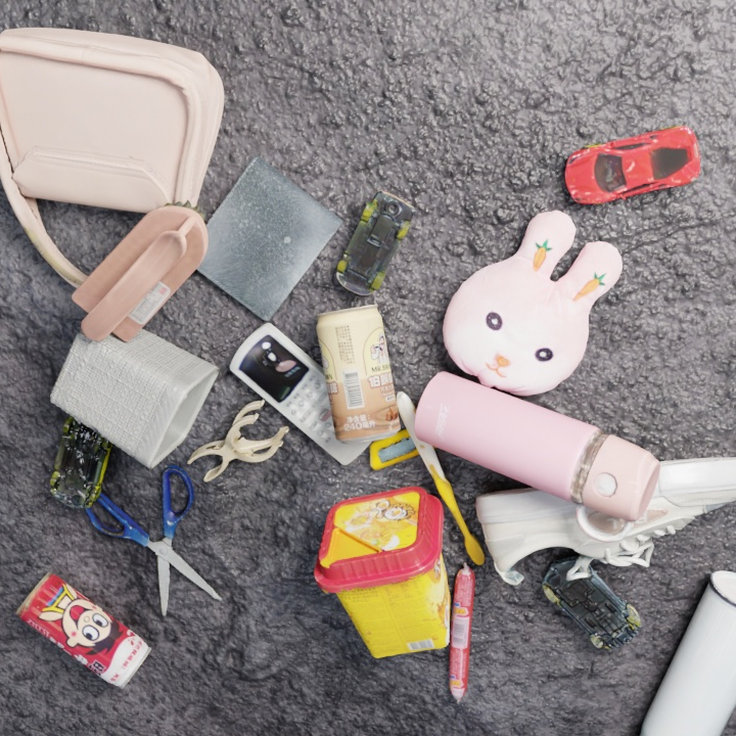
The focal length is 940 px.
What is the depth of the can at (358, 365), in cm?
82.4
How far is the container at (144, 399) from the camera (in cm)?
85.7
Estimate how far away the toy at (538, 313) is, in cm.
79.8
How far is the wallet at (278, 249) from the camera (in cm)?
83.4
